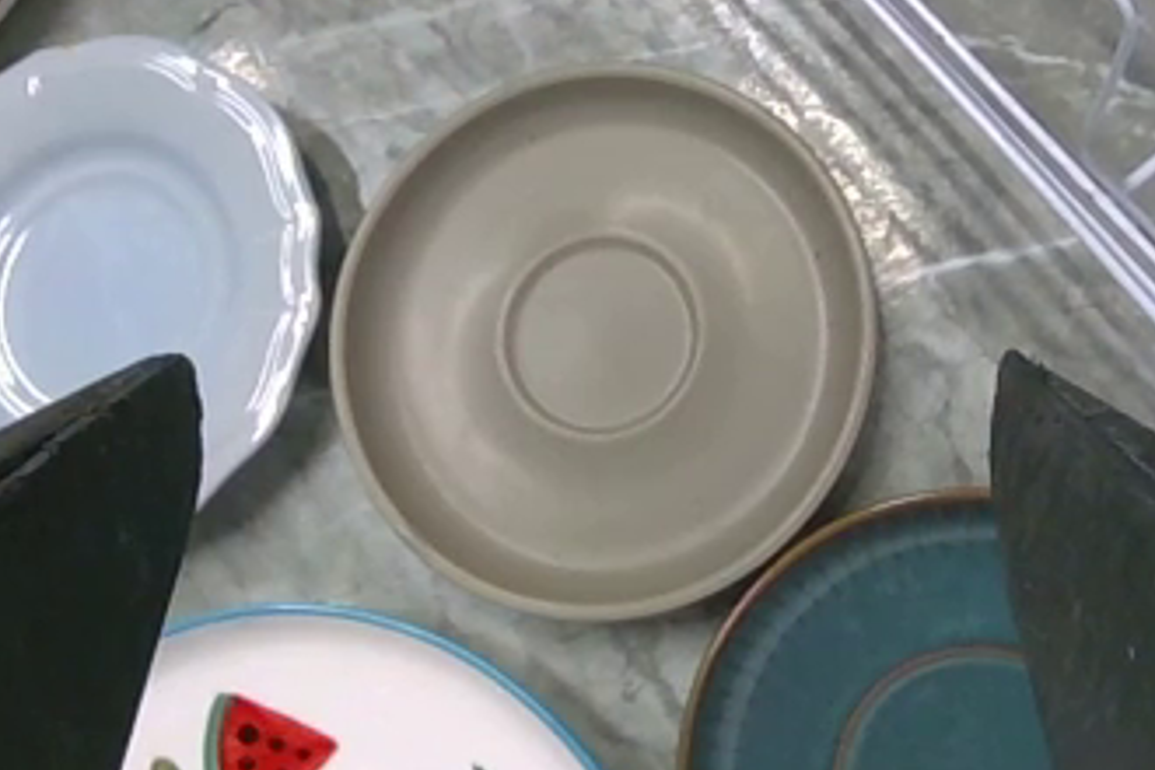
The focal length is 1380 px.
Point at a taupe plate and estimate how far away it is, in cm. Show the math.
Position in the image: (603, 327)
Edges: (605, 71), (605, 617)
Apparent size = 617 − 71 = 546 px
Real size ≈ 14.2 cm
Depth = focal length × real size ÷ apparent size = 1380 × 14.2 ÷ 546 = 35.9 cm
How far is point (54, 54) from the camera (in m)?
0.41
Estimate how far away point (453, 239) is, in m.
0.38
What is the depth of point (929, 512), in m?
0.33
